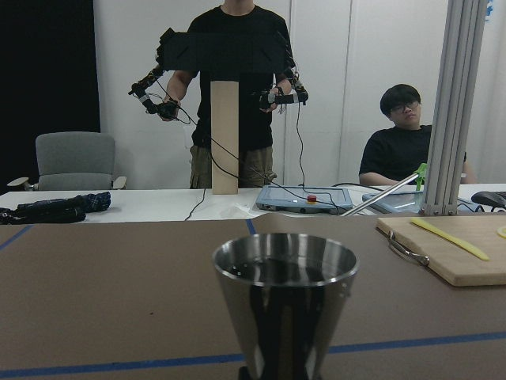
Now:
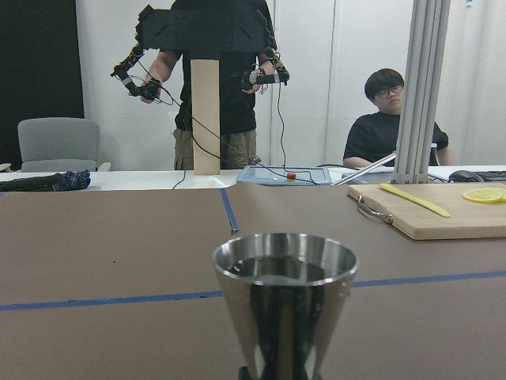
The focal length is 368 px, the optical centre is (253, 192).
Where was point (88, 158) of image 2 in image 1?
[103, 172]
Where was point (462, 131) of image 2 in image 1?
[479, 144]
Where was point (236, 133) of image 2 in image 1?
[253, 150]
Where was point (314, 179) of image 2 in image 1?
[334, 201]
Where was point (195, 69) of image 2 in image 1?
[215, 90]
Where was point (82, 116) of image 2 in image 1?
[98, 129]
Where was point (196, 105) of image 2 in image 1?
[215, 126]
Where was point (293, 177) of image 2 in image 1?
[314, 200]
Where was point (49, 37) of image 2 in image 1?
[67, 53]
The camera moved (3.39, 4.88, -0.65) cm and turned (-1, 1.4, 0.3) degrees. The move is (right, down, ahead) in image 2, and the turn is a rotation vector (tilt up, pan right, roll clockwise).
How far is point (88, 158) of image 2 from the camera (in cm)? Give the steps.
In image 1: (103, 172)
Lens distortion: small
Corrected for the turn = (103, 172) rotated by (1, -1.4, -0.3) degrees = (92, 166)
Parallax in y = 166 − 158 = 8 px, too small to triangulate
Estimated depth ≈ 223.5 cm
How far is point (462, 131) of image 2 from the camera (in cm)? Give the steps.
In image 1: (479, 144)
Lens distortion: small
Corrected for the turn = (479, 144) rotated by (1, -1.4, -0.3) degrees = (467, 137)
Parallax in y = 137 − 131 = 6 px, too small to triangulate
Estimated depth ≈ 258.4 cm
